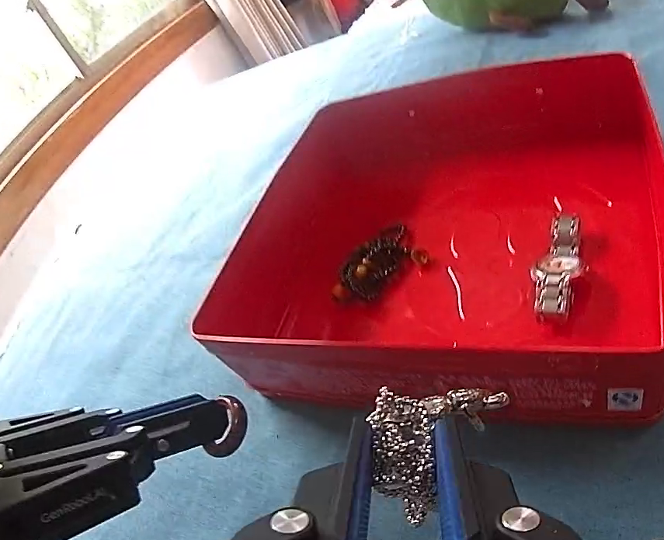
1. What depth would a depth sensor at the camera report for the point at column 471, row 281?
roughly 28.1 centimetres
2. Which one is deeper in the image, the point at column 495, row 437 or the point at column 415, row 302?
the point at column 415, row 302
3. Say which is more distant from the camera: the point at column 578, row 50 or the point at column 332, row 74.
the point at column 332, row 74
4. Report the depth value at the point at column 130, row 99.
roughly 163.4 centimetres
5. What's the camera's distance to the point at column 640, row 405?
roughly 16.0 centimetres
